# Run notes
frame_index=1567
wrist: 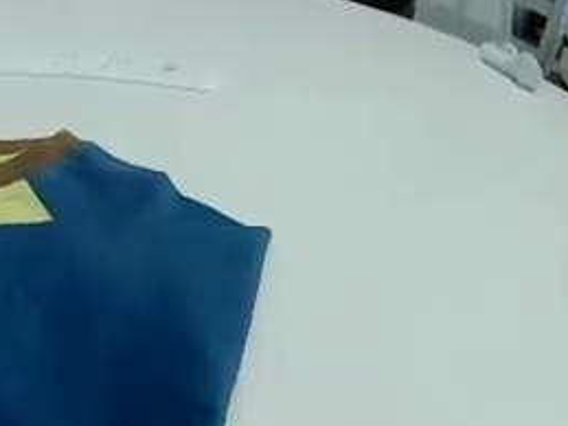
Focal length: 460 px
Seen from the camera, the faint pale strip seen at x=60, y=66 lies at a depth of 321 mm.
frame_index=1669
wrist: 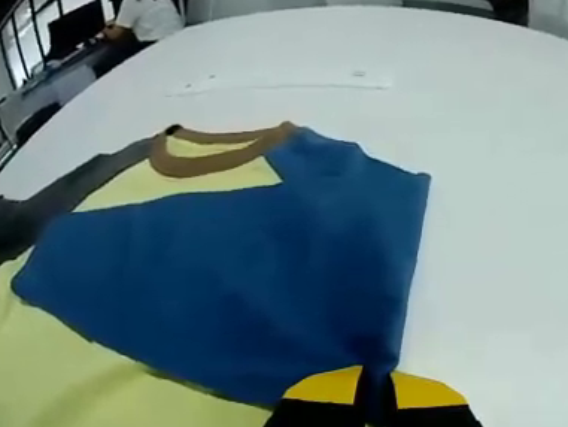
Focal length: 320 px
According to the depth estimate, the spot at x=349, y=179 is 192 mm from the camera.
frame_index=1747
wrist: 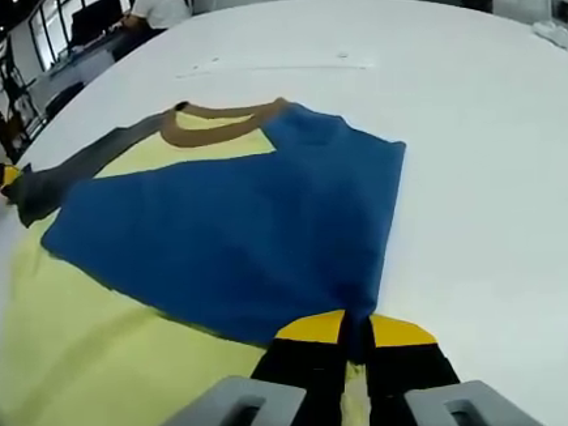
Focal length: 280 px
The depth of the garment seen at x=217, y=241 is 159 mm.
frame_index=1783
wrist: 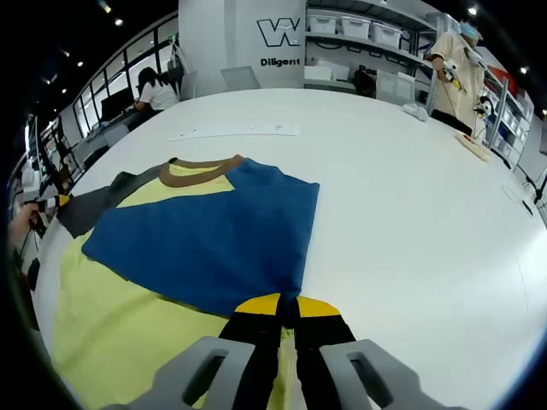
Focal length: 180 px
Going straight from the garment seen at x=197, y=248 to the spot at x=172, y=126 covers 479 mm.
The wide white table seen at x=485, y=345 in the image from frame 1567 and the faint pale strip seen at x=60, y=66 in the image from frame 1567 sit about 339 mm from each other.
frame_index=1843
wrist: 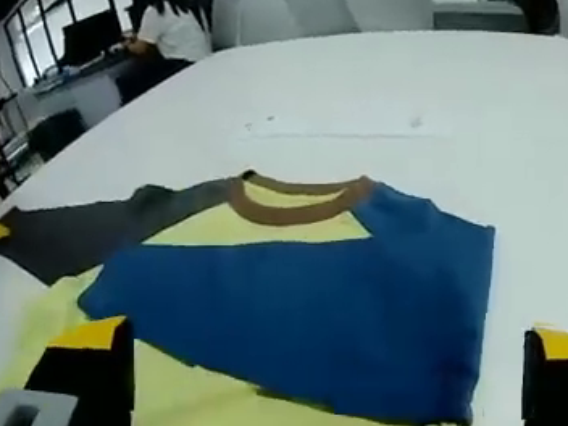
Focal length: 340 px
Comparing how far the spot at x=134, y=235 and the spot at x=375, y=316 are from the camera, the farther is the spot at x=134, y=235.
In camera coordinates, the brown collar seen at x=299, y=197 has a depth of 302 mm.
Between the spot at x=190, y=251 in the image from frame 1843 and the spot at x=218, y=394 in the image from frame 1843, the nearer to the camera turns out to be the spot at x=218, y=394 in the image from frame 1843.
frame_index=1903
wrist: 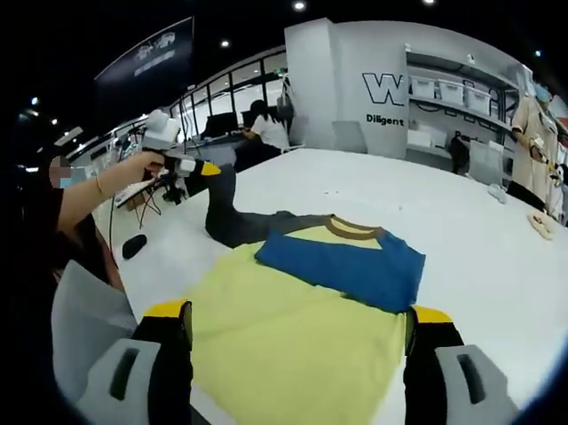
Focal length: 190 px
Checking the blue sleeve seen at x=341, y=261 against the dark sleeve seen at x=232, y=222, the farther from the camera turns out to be the dark sleeve.
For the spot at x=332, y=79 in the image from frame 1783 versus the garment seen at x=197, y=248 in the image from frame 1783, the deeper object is the spot at x=332, y=79 in the image from frame 1783.
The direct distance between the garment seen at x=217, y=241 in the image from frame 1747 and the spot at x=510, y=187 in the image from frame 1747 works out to 194 mm.
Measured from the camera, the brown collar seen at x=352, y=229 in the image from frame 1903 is 397 mm away.
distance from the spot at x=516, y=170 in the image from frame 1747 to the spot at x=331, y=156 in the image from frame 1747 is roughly 141 mm
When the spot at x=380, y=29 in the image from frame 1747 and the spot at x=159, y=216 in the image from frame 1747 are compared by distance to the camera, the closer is the spot at x=159, y=216 in the image from frame 1747.
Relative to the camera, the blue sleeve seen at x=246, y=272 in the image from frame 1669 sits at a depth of 157 mm.
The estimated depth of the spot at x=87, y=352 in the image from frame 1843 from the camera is 82 mm.
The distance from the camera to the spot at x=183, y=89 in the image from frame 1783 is 1475 mm.
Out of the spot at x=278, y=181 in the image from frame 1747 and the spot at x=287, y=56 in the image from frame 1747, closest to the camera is the spot at x=278, y=181 in the image from frame 1747.
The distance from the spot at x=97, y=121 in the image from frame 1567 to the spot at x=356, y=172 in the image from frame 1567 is 156 mm.
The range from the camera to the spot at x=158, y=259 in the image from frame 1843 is 278 mm.
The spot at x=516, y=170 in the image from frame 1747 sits 147 mm from the camera.
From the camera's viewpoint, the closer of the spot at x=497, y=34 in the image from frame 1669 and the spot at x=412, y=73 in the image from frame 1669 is the spot at x=412, y=73 in the image from frame 1669.
